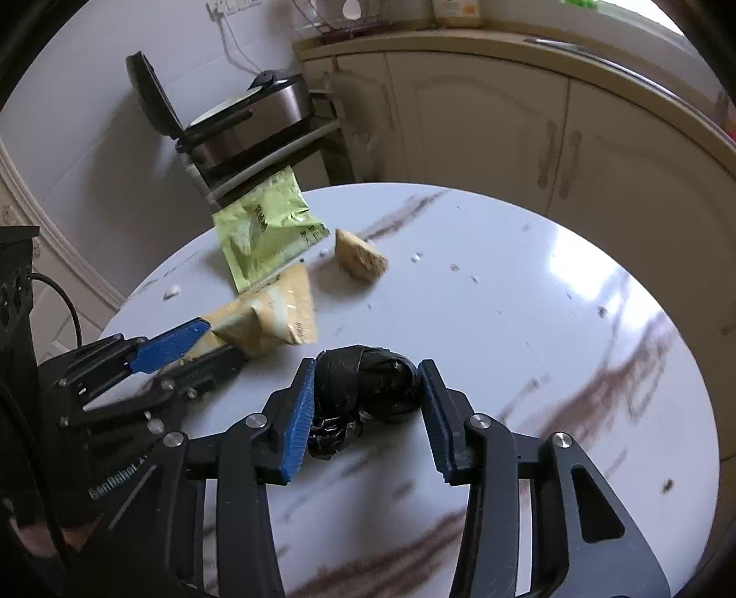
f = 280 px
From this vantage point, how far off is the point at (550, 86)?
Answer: 270 mm
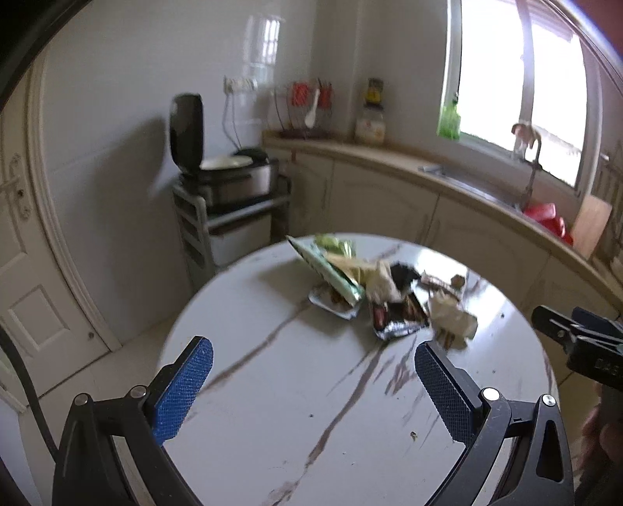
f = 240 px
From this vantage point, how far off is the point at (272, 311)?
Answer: 328 mm
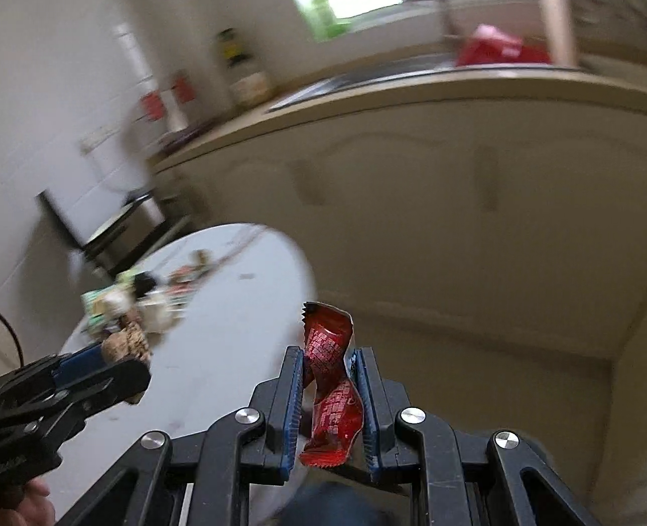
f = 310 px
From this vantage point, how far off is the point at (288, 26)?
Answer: 980 mm
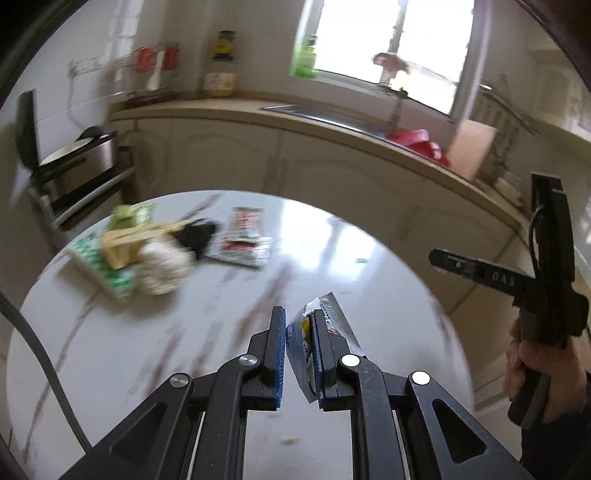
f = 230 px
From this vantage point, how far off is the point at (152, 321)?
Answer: 206 mm
